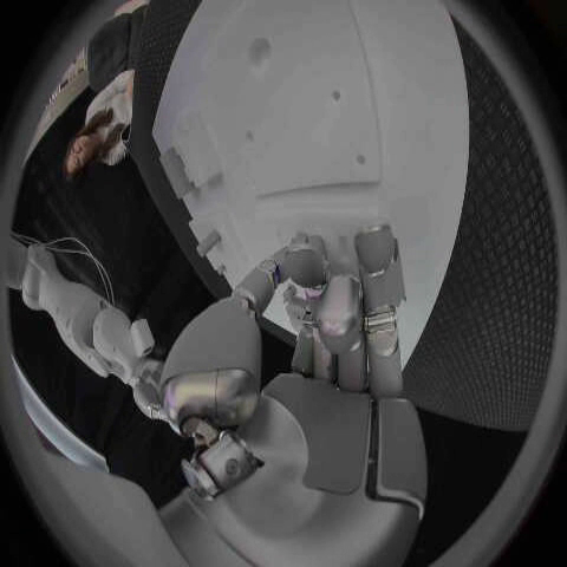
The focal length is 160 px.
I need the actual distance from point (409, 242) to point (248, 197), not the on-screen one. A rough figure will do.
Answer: About 15 centimetres.
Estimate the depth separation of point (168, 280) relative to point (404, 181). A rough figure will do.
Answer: About 100 centimetres.
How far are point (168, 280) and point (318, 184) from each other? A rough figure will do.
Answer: About 135 centimetres.
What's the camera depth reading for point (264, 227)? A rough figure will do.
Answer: About 17 centimetres.
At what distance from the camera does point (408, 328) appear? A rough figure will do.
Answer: About 12 centimetres.
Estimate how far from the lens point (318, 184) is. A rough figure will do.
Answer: About 10 centimetres.
